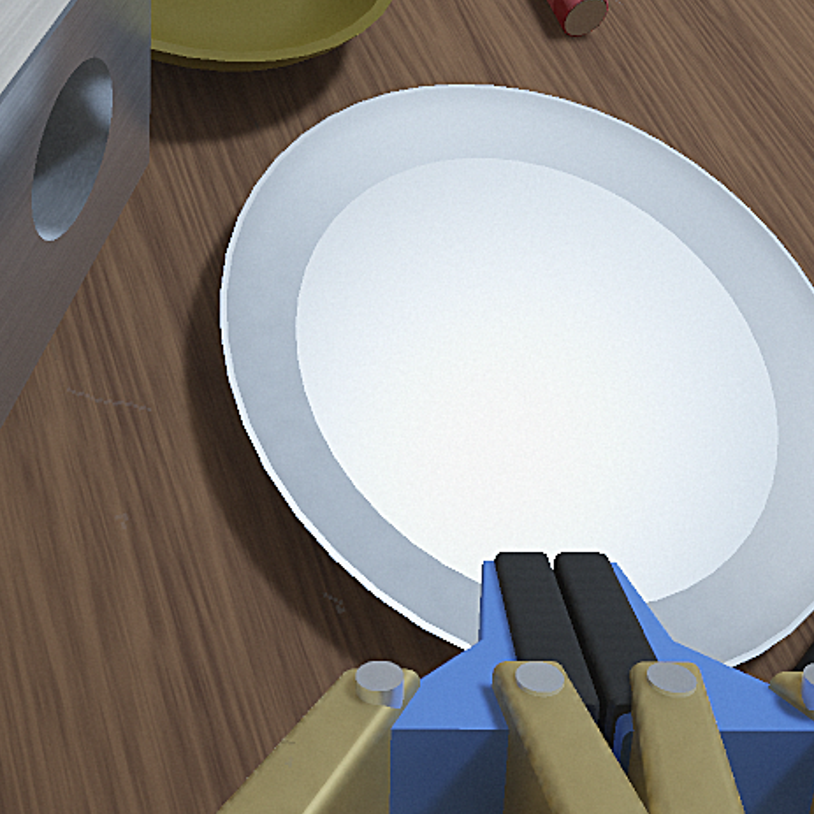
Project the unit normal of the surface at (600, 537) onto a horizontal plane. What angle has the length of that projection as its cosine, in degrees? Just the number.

90

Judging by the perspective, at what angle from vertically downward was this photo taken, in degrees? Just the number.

32

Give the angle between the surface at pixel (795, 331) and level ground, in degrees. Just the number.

31

